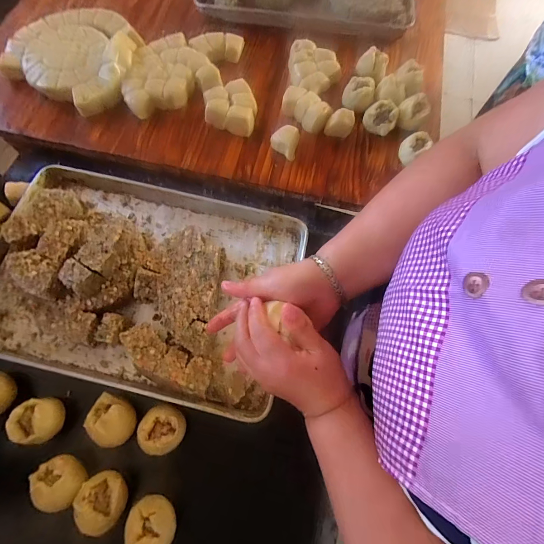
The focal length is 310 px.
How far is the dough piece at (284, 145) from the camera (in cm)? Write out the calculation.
Edge pixels: (288, 124), (288, 160)
True span ≈ 8.3 cm
Span in pixels = 160 - 124 = 36 px
Depth = focal length × true span / span in pixels = 310 × 8.3 / 36 = 71.5 cm
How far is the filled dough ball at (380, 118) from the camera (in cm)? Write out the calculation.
Edge pixels: (362, 118), (398, 118)
True span ≈ 8.3 cm
Span in pixels = 398 - 362 = 36 px
Depth = focal length × true span / span in pixels = 310 × 8.3 / 36 = 71.5 cm
